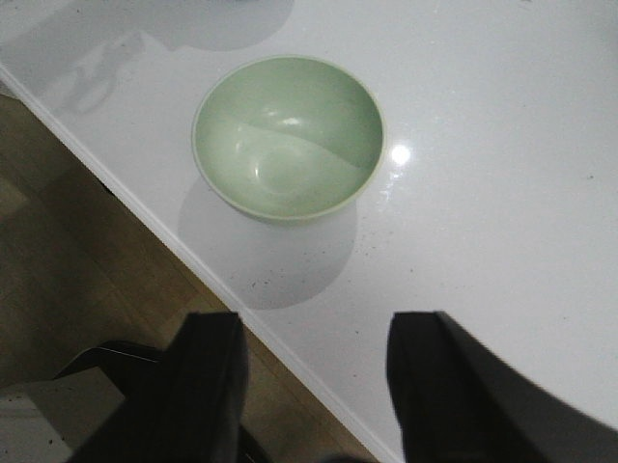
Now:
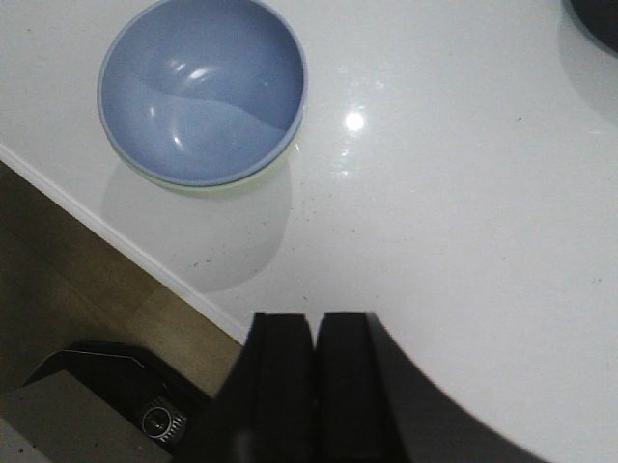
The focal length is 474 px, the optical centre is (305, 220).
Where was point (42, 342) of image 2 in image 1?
[79, 337]
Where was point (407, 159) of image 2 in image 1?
[469, 206]
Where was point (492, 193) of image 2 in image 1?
[554, 250]
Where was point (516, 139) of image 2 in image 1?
[581, 198]
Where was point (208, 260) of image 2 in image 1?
[266, 282]
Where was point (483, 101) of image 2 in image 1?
[550, 158]
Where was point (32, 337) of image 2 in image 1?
[70, 330]
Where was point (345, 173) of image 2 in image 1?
[406, 212]
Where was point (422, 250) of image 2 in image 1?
[477, 298]
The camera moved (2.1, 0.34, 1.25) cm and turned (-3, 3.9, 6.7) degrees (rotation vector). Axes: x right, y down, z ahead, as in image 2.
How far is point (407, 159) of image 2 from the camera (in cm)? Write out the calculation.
Same point in image 1: (469, 206)
Lens distortion: small
Corrected for the turn = (469, 206) rotated by (3, -3.9, -6.7) degrees = (430, 165)
Parallax in x = 430 − 407 = 23 px
Pixels from centre = 430 − 305 = 125 px
Depth = (focal length × move right − pixels from centre × move ahead) / parallax = (474 × 2.1 − 125 × 1.25) / 23 = (995.4 − 156.25) / 23 = 839.15 / 23 = 36.5 cm
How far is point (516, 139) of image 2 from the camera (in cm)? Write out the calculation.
Same point in image 1: (581, 198)
Lens distortion: small
Corrected for the turn = (581, 198) rotated by (3, -3.9, -6.7) degrees = (535, 145)
Parallax in x = 535 − 516 = 19 px
Pixels from centre = 535 − 305 = 230 px
Depth = (focal length × move right − pixels from centre × move ahead) / parallax = (474 × 2.1 − 230 × 1.25) / 19 = (995.4 − 287.5) / 19 = 707.9 / 19 = 37.3 cm
